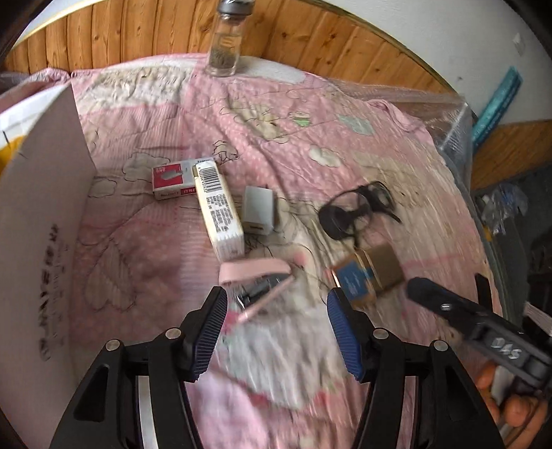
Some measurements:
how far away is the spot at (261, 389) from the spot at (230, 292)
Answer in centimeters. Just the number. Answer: 8.8
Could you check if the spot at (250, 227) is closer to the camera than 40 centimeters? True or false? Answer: True.
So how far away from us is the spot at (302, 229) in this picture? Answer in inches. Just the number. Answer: 8.5
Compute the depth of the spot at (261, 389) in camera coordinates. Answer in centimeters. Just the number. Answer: 13.8
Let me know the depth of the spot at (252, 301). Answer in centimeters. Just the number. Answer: 15.9
